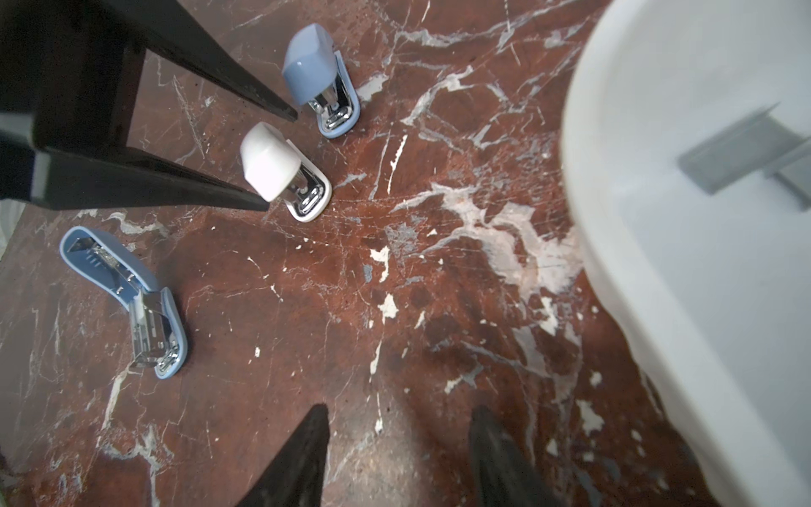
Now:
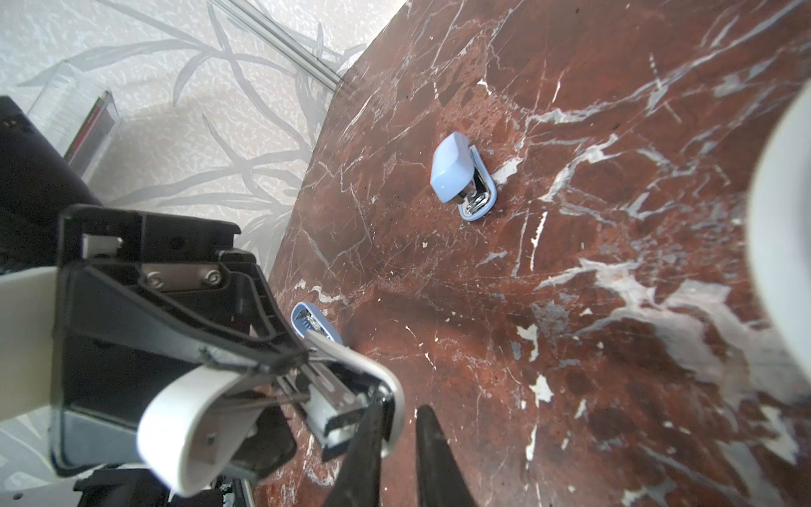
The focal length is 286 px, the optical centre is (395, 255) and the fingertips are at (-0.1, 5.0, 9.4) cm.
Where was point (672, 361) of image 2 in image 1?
[491, 270]
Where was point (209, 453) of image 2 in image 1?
out of view
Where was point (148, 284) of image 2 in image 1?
out of view
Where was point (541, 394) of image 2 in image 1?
[387, 311]
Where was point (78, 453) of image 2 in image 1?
out of view
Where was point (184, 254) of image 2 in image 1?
out of view
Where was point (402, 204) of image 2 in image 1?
[248, 112]
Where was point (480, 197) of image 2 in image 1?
[342, 111]
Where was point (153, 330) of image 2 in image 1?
out of view
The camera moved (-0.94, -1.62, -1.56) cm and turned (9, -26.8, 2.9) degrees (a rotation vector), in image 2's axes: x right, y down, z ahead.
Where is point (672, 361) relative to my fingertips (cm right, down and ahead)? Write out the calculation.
Match in image 1: (491, 270)
Lens distortion: small, but non-square pixels can throw off triangulation
Estimated depth ≈ 10.1 cm
Right of the camera ≈ 9.9 cm
Down from the camera ≈ 3.5 cm
From the fingertips = (right, down, depth) − fingertips = (9.9, 3.5, 10.1) − (-0.1, 5.0, 9.4) = (10.0, -1.5, 0.7) cm
Between the fingers? no
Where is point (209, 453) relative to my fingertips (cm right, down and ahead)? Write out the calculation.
Match in image 1: out of view, so can't triangulate
Estimated depth ≈ 7.6 cm
Right of the camera ≈ -5.0 cm
Down from the camera ≈ 5.0 cm
From the fingertips = (right, down, depth) − fingertips = (-5.0, 5.0, 7.6) − (-0.1, 5.0, 9.4) = (-4.9, 0.0, -1.8) cm
Between the fingers? maybe
